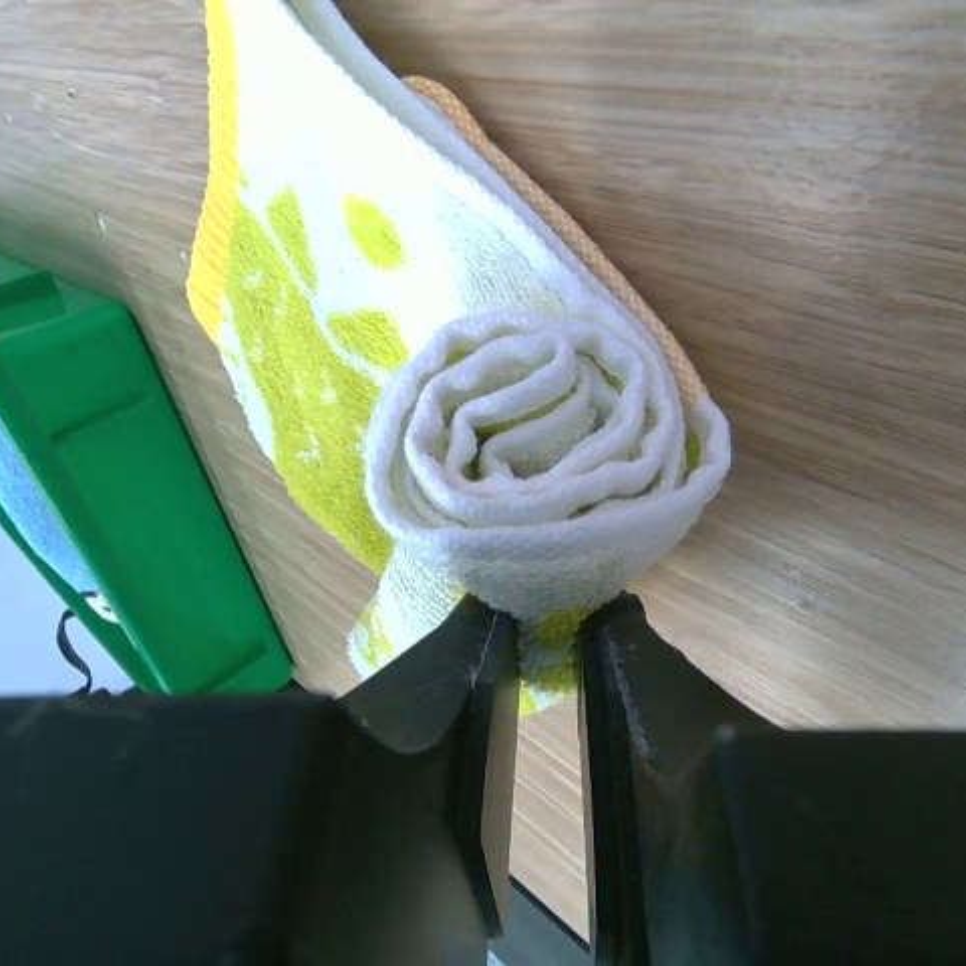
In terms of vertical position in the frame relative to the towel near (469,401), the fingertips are further down.
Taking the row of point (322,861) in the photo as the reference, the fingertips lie above it.
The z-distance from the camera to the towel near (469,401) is 11cm.
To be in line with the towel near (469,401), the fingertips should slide 1cm to the left.
